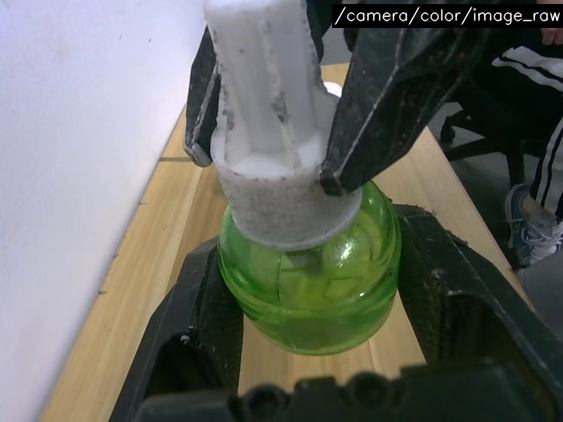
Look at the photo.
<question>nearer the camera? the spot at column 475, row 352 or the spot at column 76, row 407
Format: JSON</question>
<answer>{"estimate": "spot at column 475, row 352"}</answer>
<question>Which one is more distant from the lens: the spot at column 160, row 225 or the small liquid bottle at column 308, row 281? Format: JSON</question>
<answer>{"estimate": "spot at column 160, row 225"}</answer>
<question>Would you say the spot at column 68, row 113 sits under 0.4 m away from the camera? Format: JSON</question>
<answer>{"estimate": true}</answer>
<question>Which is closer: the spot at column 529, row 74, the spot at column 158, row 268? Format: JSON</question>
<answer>{"estimate": "spot at column 158, row 268"}</answer>
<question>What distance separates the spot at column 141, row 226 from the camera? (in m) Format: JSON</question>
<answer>{"estimate_m": 0.320}</answer>
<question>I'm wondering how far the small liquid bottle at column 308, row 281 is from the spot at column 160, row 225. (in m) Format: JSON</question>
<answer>{"estimate_m": 0.280}</answer>
